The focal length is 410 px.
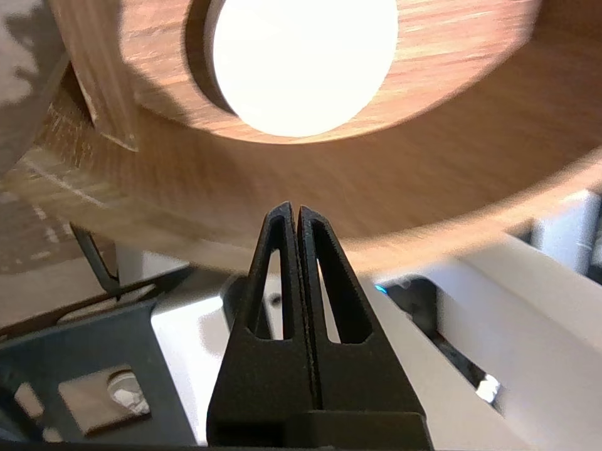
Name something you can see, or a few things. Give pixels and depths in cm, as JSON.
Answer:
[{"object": "white round disc", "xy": [302, 62], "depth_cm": 19.5}]

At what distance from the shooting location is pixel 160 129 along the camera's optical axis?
0.208 meters

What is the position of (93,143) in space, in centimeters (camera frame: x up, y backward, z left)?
(3.1, -14.6, 7.8)

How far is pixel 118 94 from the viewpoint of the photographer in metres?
0.152

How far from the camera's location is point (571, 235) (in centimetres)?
37.1

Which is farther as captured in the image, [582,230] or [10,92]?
[10,92]

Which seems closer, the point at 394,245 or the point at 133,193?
the point at 133,193

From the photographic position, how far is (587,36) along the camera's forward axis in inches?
9.61

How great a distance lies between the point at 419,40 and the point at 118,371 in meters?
0.305

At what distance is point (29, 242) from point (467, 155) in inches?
31.85

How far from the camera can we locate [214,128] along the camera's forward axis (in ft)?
0.785

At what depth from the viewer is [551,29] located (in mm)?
261

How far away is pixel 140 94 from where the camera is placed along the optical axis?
215 millimetres

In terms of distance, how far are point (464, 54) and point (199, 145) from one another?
0.177m

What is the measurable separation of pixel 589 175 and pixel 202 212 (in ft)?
0.601

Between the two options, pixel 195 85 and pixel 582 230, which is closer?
pixel 195 85

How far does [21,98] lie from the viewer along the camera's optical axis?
615 mm

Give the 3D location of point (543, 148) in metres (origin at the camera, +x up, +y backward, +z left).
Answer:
(0.040, -0.223, -0.125)
